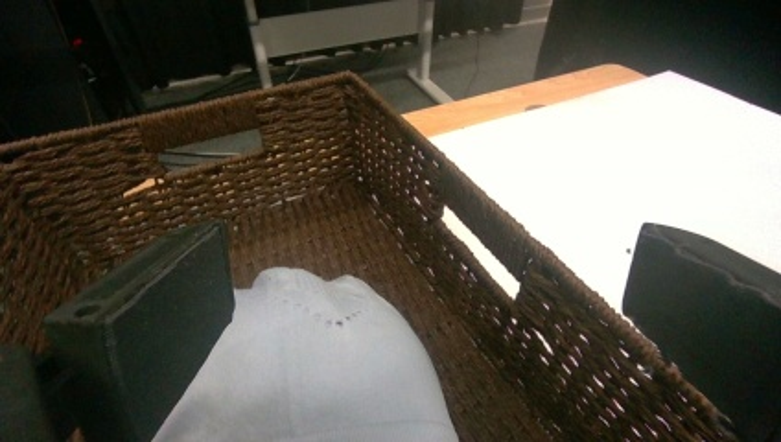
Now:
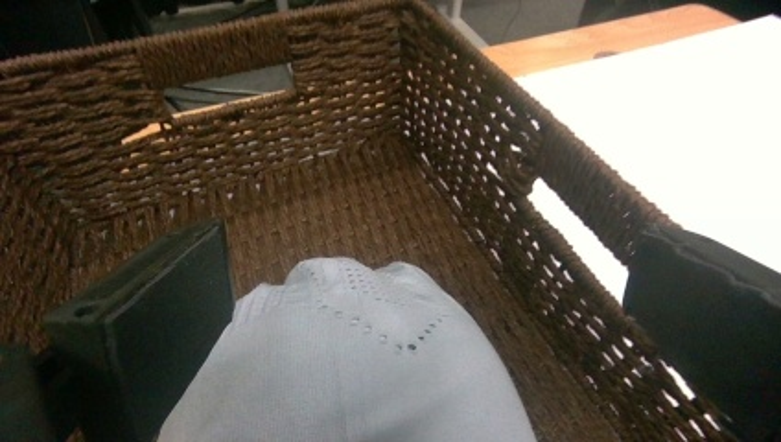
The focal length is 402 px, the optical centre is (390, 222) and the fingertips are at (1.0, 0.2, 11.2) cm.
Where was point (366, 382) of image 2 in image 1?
[302, 344]
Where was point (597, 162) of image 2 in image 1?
[471, 186]
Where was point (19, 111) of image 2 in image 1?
[46, 173]
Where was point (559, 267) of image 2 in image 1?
[466, 271]
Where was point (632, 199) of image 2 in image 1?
[492, 209]
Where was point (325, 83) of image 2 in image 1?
[287, 142]
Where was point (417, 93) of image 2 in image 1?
[362, 146]
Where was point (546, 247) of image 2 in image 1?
[456, 256]
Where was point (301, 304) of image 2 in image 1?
[259, 298]
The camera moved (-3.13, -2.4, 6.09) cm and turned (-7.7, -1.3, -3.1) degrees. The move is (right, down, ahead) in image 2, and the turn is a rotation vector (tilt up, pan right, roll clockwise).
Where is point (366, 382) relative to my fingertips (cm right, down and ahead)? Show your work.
In image 1: (302, 344)
Lens distortion: small
With the camera's turn undone = (302, 344) rotated by (7.7, 1.3, 3.1) degrees = (309, 282)
Shift in y = 282 - 382 = -100 px
Pixels from centre = 282 - 222 = 60 px
Depth = (focal length * move down - pixels from centre * move ahead) / shift = (402 * (-2.4) - 60 * 6.09) / (-100) = (-964.8 - 365.4) / (-100) = -1330.2 / (-100) = 13.3 cm
Right of the camera = (x - centre x) * depth / focal length = (366 - 390) * 13.3 / 402 = -0.8 cm
Down from the camera = (y - centre y) * depth / focal length = (382 - 222) * 13.3 / 402 = 5.3 cm
Offset = (right, down, depth) - fingertips = (-0.8, 5.3, 13.3) - (1.0, 0.2, 11.2) = (-1.8, 5.1, 2.1) cm
If I closed now, would that point be between the fingertips? no
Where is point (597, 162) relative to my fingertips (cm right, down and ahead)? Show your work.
In image 1: (471, 186)
Lens distortion: small
With the camera's turn undone = (471, 186) rotated by (7.7, 1.3, 3.1) degrees = (486, 135)
Shift in x = 486 - 597 = -111 px
Pixels from centre = 486 - 390 = 96 px
Depth = (focal length * move right - pixels from centre * move ahead) / shift = (402 * (-3.13) - 96 * 6.09) / (-111) = (-1258.26 - 584.64) / (-111) = -1842.9 / (-111) = 16.6 cm
Right of the camera = (x - centre x) * depth / focal length = (597 - 390) * 16.6 / 402 = 8.5 cm
Down from the camera = (y - centre y) * depth / focal length = (162 - 222) * 16.6 / 402 = -2.5 cm
Offset = (right, down, depth) - fingertips = (8.5, -2.5, 16.6) - (1.0, 0.2, 11.2) = (7.5, -2.7, 5.4) cm
If I closed now, would that point be between the fingertips? no
